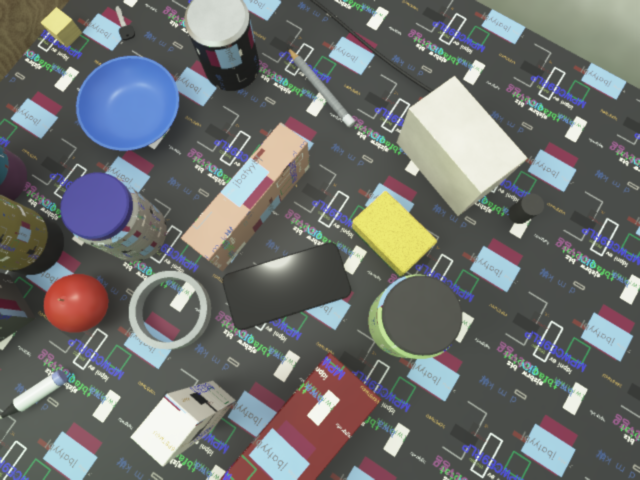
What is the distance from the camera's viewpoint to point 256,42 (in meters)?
0.694

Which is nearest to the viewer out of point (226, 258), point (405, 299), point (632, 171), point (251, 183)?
point (405, 299)

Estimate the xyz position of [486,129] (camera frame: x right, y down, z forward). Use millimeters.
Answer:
(184, -122, 561)

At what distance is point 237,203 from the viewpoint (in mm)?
561

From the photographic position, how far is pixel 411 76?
0.677 meters

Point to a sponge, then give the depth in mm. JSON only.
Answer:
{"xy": [393, 233], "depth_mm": 599}

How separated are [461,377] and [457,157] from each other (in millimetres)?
257

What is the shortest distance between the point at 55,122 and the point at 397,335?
52.2 cm

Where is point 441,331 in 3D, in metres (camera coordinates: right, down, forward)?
(0.116, 0.087, 0.485)

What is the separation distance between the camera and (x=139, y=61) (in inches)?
25.87

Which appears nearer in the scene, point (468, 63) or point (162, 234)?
point (162, 234)

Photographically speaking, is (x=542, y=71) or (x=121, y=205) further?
(x=542, y=71)

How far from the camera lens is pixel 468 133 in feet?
1.838

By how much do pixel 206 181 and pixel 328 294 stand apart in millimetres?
213

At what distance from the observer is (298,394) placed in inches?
20.72

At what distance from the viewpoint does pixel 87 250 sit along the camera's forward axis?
63.4 cm

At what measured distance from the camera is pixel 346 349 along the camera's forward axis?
0.607 meters

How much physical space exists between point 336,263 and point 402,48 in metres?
0.311

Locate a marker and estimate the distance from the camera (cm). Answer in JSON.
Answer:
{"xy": [35, 393], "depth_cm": 58.1}
